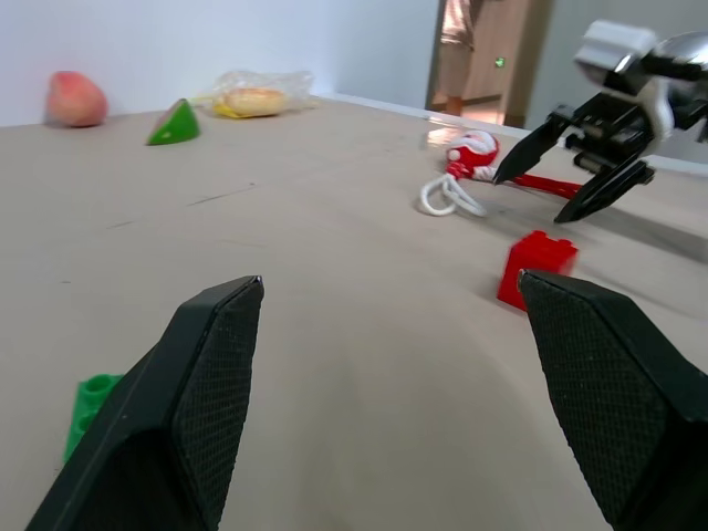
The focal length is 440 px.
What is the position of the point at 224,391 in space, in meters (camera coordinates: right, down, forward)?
(-0.022, 0.021, 0.074)

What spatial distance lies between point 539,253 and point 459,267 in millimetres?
66

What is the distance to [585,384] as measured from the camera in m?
0.075

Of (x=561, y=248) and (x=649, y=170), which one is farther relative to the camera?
(x=649, y=170)

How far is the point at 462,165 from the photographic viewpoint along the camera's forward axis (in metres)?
0.500

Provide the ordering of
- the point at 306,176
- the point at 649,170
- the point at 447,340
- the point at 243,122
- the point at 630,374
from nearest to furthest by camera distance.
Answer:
1. the point at 630,374
2. the point at 447,340
3. the point at 649,170
4. the point at 306,176
5. the point at 243,122

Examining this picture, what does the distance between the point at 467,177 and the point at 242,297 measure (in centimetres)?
45.5

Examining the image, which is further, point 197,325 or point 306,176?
point 306,176

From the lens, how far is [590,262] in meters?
0.329

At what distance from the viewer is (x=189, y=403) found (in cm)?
6.1

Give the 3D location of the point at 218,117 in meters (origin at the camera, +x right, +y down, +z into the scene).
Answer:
(-0.234, -0.252, 0.739)

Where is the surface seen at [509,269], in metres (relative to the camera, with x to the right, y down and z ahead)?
(0.095, 0.003, 0.269)

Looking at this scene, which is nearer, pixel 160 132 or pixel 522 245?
pixel 522 245

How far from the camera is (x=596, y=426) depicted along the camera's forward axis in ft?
0.234

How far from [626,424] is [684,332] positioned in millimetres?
253

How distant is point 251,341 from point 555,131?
358 mm

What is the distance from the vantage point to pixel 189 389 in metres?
0.061

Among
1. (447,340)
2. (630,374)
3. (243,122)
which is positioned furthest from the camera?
(243,122)

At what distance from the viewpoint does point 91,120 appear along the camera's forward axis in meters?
0.642

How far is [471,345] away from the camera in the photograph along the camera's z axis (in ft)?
0.779

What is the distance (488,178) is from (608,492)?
459 mm

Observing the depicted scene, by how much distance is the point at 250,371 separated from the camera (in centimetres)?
9.2

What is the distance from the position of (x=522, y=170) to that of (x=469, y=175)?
0.117m
